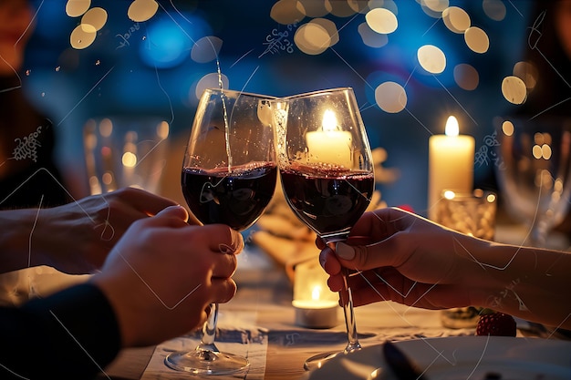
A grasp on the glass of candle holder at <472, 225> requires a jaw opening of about 5.5 cm.
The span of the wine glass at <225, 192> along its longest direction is 21.9 cm.
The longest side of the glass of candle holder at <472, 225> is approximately 12.1 cm.
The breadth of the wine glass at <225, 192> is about 7.0 cm.
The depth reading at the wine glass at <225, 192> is 79.3 cm.
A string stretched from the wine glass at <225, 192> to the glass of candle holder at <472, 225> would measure 25.9 cm.
